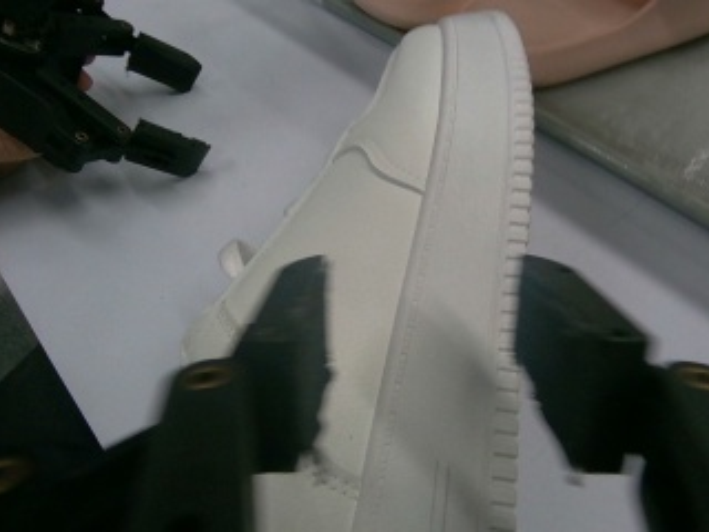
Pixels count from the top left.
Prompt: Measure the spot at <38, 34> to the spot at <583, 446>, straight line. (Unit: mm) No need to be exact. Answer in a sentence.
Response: The estimated distance from the spot at <583, 446> to the spot at <38, 34> is 288 mm.

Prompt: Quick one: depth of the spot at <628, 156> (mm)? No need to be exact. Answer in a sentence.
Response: The camera sees the spot at <628, 156> at a depth of 266 mm.

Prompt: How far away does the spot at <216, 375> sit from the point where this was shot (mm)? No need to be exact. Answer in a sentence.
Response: The scene depth at the spot at <216, 375> is 70 mm.

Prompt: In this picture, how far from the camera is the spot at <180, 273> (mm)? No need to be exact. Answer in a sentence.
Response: From the viewpoint of this photo, the spot at <180, 273> is 250 mm away.

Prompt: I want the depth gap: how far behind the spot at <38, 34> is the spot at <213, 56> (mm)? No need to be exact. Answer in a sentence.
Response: Relative to the camera, the spot at <213, 56> is deeper than the spot at <38, 34> by 111 mm.

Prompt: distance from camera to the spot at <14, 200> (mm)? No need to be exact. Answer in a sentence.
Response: The distance from the camera to the spot at <14, 200> is 288 mm.

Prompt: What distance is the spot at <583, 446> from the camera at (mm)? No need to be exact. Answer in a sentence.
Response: The distance between the lens and the spot at <583, 446> is 75 mm.

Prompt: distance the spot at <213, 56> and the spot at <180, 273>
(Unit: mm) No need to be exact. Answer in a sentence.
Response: The segment joining the spot at <213, 56> and the spot at <180, 273> has a length of 185 mm.

